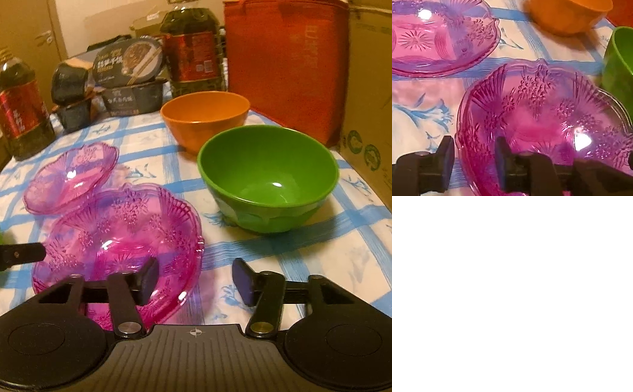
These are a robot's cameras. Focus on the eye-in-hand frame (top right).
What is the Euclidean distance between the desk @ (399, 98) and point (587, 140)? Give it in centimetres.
Looks like 19.5 centimetres.

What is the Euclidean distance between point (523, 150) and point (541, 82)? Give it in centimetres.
Looks like 7.2 centimetres.

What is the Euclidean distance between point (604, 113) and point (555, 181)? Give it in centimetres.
Looks like 20.5 centimetres.

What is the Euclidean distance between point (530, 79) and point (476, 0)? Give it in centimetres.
Looks like 13.1 centimetres.

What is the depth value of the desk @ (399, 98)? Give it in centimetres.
It's roughly 22.8 centimetres from the lens.

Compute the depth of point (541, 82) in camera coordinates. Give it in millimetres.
Roughly 269 millimetres from the viewpoint.

